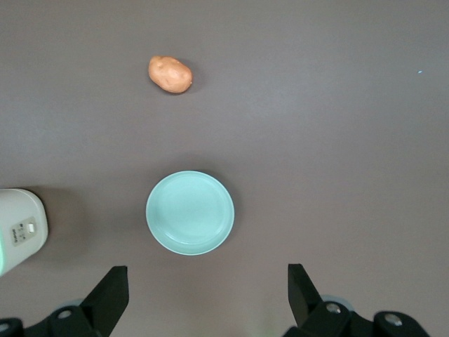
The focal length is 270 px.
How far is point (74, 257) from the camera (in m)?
0.655
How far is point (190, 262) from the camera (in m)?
0.658
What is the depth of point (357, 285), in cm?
66.9
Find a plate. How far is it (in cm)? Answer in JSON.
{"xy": [189, 203], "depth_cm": 62.8}
